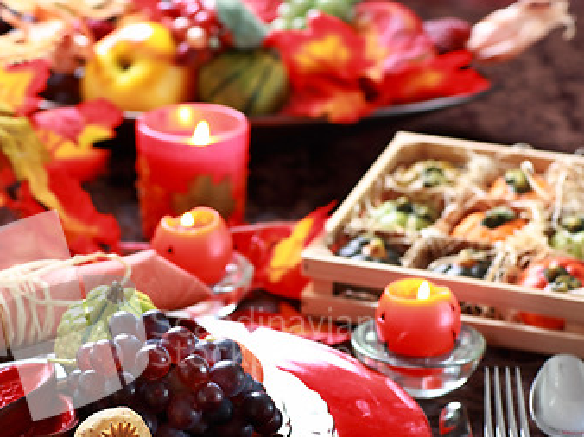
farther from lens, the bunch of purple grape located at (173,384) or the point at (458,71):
The point at (458,71)
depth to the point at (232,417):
87.1 centimeters
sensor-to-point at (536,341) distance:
104.7 centimeters
